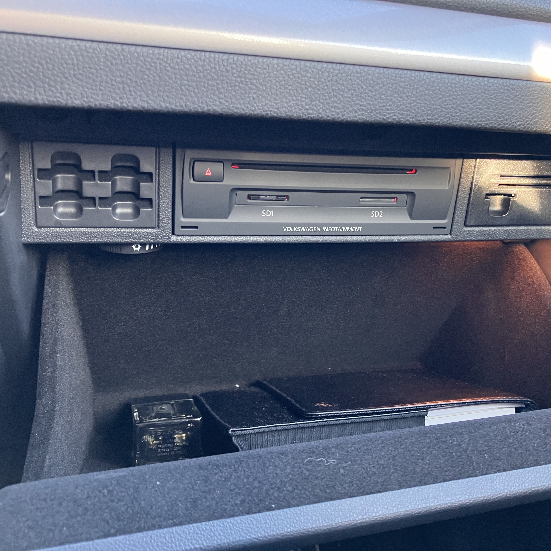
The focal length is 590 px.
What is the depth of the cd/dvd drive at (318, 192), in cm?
42.6
